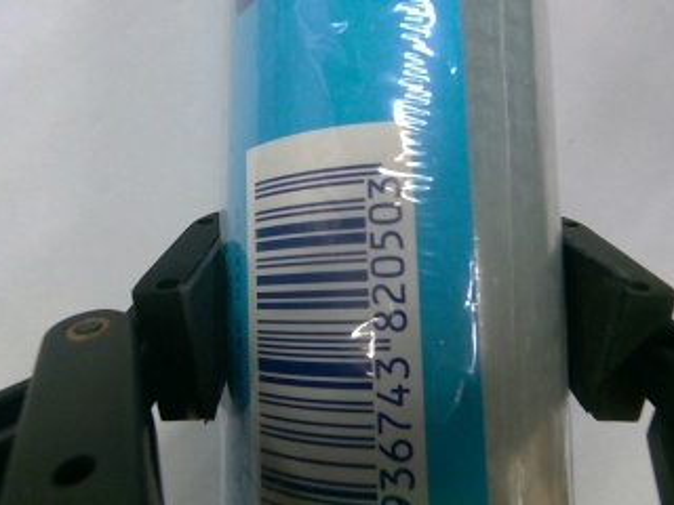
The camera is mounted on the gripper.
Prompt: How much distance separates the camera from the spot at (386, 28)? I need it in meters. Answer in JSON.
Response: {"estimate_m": 0.07}

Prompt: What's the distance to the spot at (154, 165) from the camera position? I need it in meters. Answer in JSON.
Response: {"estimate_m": 0.14}

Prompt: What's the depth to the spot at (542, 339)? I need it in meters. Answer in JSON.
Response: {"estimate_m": 0.08}

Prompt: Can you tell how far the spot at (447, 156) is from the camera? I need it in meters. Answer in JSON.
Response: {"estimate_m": 0.07}

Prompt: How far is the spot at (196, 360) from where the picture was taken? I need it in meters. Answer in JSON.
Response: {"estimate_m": 0.08}

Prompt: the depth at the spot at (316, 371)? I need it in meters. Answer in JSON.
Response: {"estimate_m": 0.07}

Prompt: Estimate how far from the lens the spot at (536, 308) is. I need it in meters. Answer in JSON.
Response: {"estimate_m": 0.08}

